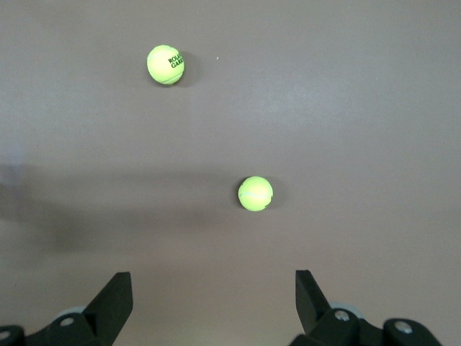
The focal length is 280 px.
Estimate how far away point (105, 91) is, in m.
0.568
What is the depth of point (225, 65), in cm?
55.1
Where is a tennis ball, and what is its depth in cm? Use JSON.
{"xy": [166, 61], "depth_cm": 49.5}
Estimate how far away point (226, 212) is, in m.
0.597
